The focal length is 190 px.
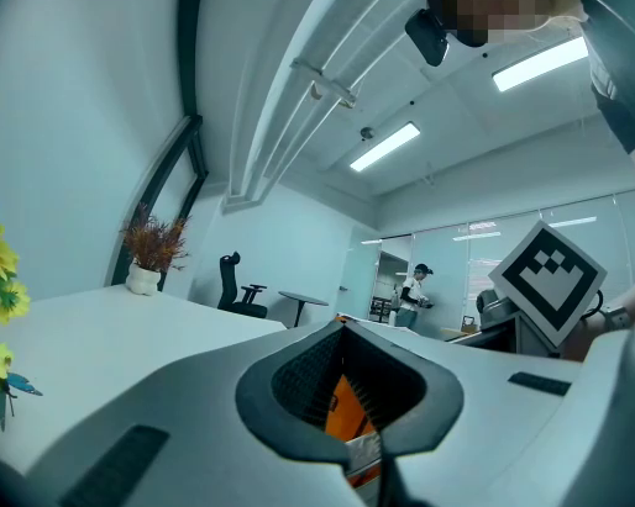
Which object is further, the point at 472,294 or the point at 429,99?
the point at 472,294

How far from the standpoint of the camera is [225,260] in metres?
2.316

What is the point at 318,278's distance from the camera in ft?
12.034

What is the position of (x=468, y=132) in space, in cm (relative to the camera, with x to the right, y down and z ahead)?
(225.6, -178.4, 189.0)

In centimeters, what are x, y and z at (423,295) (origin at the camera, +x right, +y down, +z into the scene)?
(182.4, 78.3, 295.6)

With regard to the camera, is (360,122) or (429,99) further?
(360,122)

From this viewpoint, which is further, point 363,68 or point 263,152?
point 263,152

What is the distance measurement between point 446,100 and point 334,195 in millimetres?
2792

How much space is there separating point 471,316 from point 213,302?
3.891 m

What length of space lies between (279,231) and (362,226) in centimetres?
196.4

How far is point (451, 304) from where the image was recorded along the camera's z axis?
8.143ft

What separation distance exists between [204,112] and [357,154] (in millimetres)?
2921

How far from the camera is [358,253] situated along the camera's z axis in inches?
162.75

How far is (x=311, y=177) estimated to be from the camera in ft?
12.259

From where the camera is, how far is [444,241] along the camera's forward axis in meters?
2.840

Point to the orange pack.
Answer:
(344, 407)

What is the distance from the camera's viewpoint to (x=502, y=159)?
194.9cm

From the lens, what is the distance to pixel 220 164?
1675 millimetres
